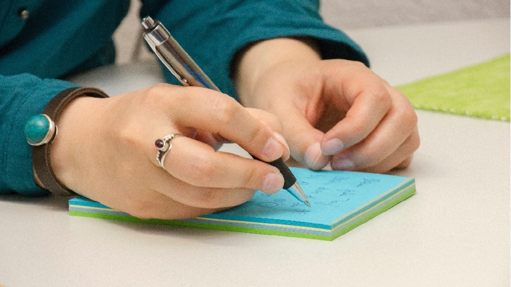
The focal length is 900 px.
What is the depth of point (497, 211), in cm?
45.5
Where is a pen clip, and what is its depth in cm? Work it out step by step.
Pixel: (160, 38)
Edges: (145, 17), (183, 85)
Span in pixels = √((183 - 145)² + (85 - 17)²) = 78 px
Real span ≈ 3.7 cm
Distance = focal length · real span / span in pixels = 900 · 3.7 / 78 = 42.7 cm
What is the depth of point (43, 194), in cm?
51.1
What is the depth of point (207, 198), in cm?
43.6
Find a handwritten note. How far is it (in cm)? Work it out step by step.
Pixel: (292, 213)
Edges: (72, 213), (414, 190)
Span in pixels = √((414 - 72)² + (213 - 190)²) = 343 px
Real span ≈ 17.4 cm
Distance = focal length · real span / span in pixels = 900 · 17.4 / 343 = 45.7 cm
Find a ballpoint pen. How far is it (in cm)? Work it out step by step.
Pixel: (199, 79)
Edges: (143, 19), (310, 205)
Span in pixels = √((310 - 143)² + (205 - 19)²) = 250 px
Real span ≈ 12.0 cm
Distance = focal length · real span / span in pixels = 900 · 12.0 / 250 = 43.2 cm
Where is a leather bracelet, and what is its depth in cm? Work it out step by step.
Pixel: (50, 136)
Edges: (42, 187), (66, 88)
Span in pixels = √((66 - 42)² + (187 - 88)²) = 102 px
Real span ≈ 5.5 cm
Distance = focal length · real span / span in pixels = 900 · 5.5 / 102 = 48.5 cm
